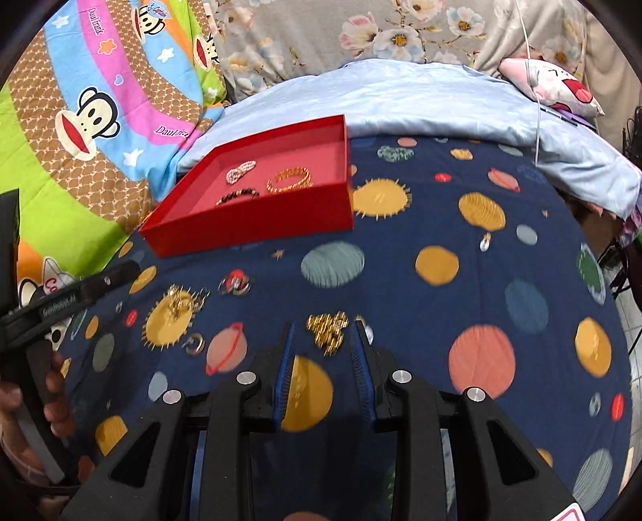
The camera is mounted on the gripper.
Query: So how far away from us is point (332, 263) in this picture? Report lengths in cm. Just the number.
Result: 19.7
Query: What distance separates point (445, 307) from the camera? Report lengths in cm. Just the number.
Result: 15.0
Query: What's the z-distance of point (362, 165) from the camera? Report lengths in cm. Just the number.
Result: 29.9
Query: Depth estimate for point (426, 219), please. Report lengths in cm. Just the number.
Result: 20.8
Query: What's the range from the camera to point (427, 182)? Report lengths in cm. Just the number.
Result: 24.6
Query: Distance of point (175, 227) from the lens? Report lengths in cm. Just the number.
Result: 22.2
